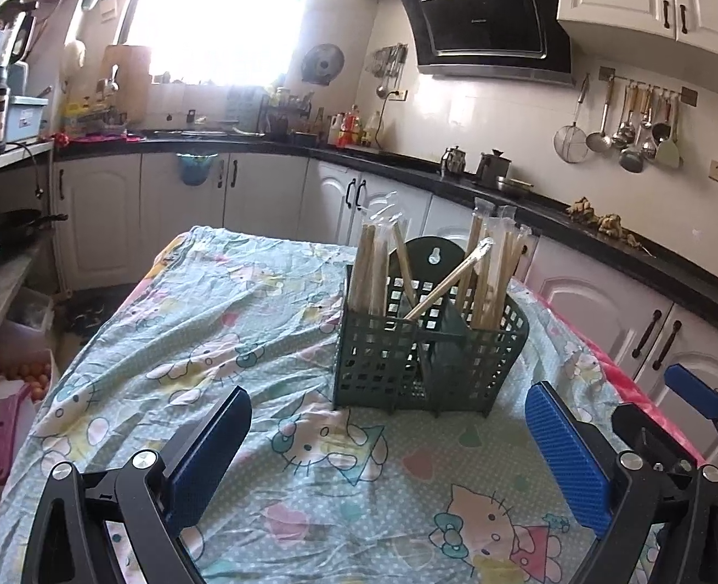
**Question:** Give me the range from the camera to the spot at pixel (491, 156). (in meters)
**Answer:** 1.253 meters.

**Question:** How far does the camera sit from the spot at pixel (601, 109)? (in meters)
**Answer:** 0.941 meters.

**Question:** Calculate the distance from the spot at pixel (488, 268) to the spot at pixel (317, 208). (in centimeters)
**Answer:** 135.7 centimeters.

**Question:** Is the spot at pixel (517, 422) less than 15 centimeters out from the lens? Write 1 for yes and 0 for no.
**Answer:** 0

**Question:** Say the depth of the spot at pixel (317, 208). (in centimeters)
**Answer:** 160.1 centimeters.

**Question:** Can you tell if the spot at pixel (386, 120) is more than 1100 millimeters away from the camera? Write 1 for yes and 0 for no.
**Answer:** 1

